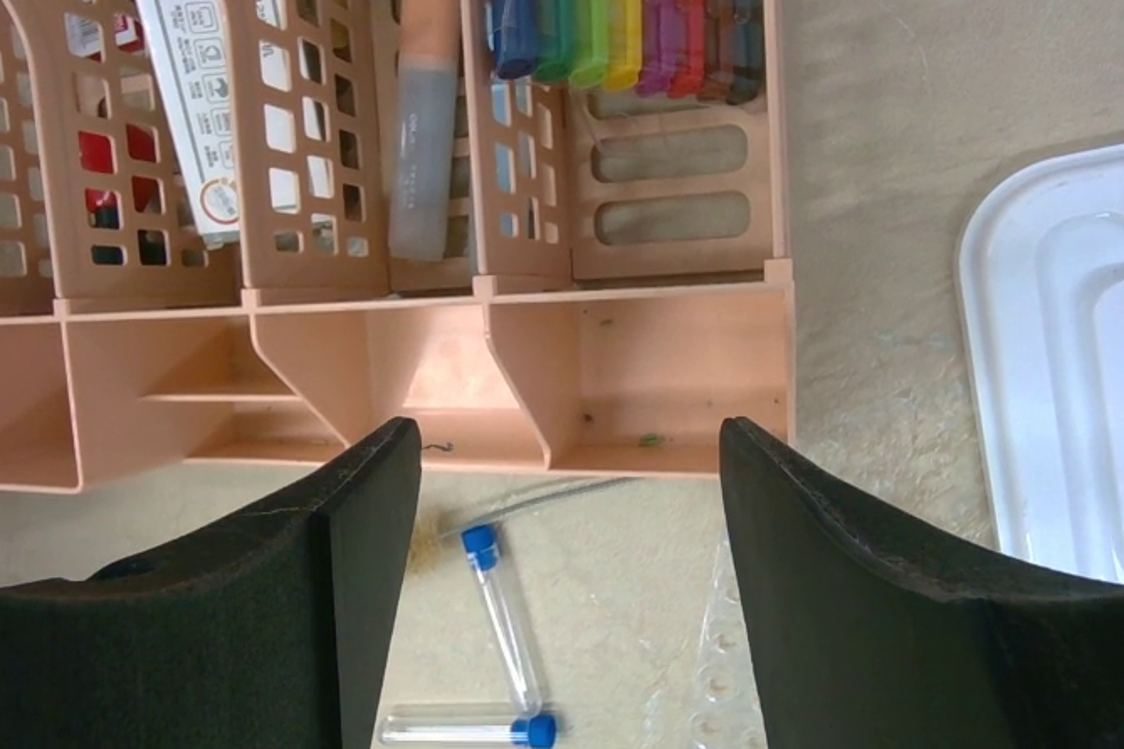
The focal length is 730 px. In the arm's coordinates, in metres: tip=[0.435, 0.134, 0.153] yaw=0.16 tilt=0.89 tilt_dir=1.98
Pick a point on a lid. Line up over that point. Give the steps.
Lid: at (1119, 240)
Spot straight below the gripper: (677, 381)
Error right in the image ≈ 0.139 m
Error up in the image ≈ 0.047 m
Image right, in the arm's axes = (cos(yaw), sin(yaw)) = (cos(0.16), sin(0.16)) = (0.987, 0.159)
Image up, in the arm's axes = (-sin(yaw), cos(yaw)) = (-0.159, 0.987)
Move = error right × image right + error up × image up = 0.139 × (0.987, 0.159) + 0.047 × (-0.159, 0.987) = (0.130, 0.068) m
New position = tip + move = (0.435, 0.134) + (0.130, 0.068) = (0.565, 0.202) m
Distance to move = √(0.130² + 0.068²) = 0.147 m
Lined up to begin with (within 0.02 m)? 0.147 ≥ 0.02, so no
